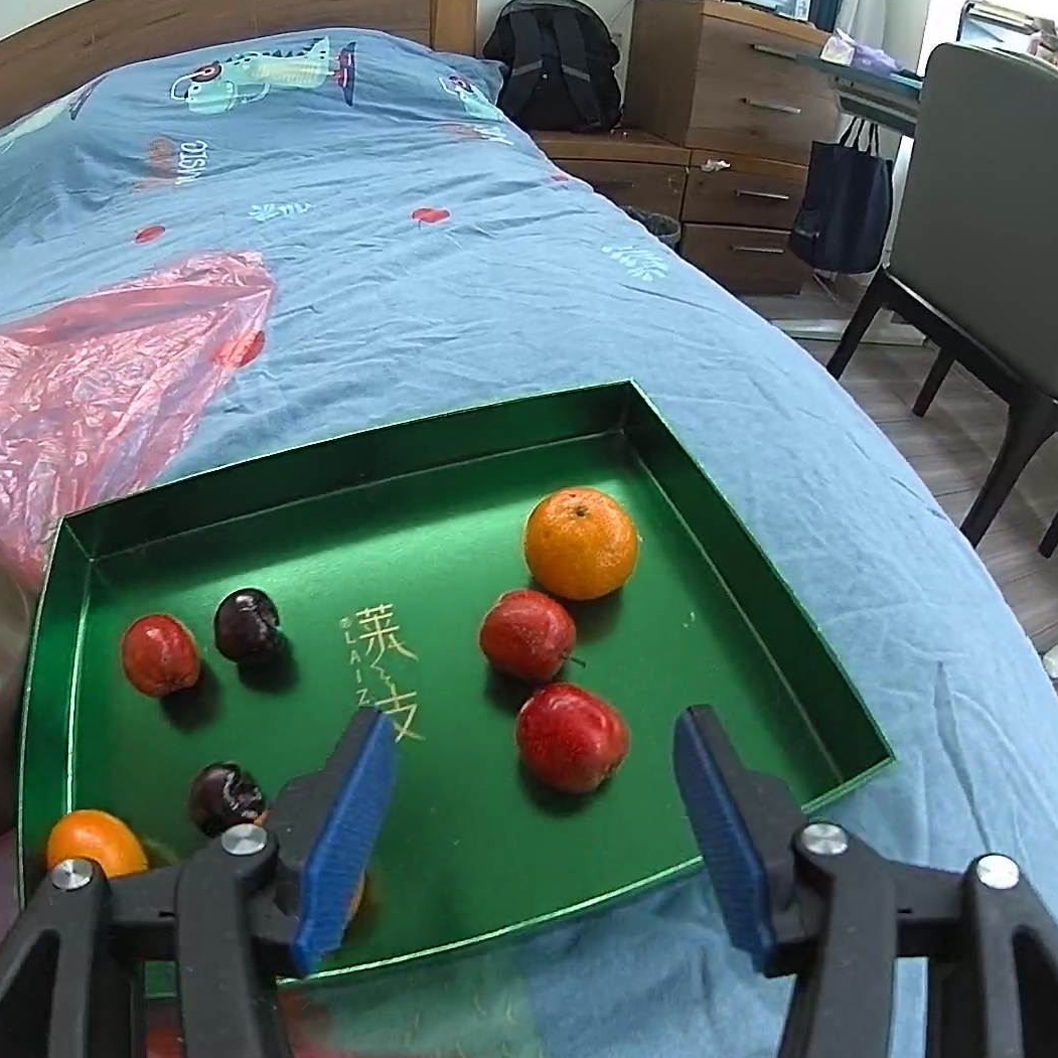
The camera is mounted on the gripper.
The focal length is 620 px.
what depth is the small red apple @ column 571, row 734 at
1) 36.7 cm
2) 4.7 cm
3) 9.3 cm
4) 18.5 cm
4
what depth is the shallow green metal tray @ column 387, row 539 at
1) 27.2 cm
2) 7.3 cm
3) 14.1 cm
1
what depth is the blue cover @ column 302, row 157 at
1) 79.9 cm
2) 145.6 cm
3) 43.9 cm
1
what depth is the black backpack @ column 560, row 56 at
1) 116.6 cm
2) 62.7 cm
1
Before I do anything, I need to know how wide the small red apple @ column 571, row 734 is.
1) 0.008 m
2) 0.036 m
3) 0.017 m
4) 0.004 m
2
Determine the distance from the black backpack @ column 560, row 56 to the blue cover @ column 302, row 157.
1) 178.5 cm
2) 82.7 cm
2
